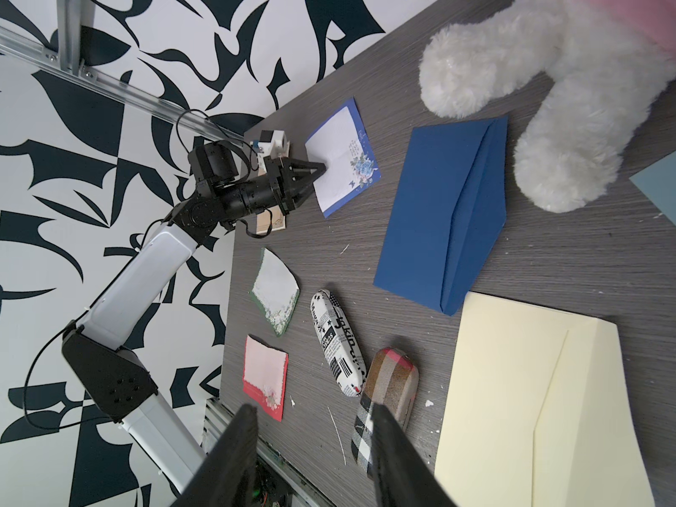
Input: Camera distance of the point at (111, 334)?
A. 36.7cm
B. 97.2cm
C. 59.7cm
D. 22.5cm
Output: A
Input: How much further from the lens than the point at (595, 99) is the point at (293, 174)?
A. 60.2cm
B. 27.9cm
Output: B
Input: So how much further back is the point at (154, 199) than the point at (166, 405), then?
A. 19.5cm
B. 29.3cm
Output: B
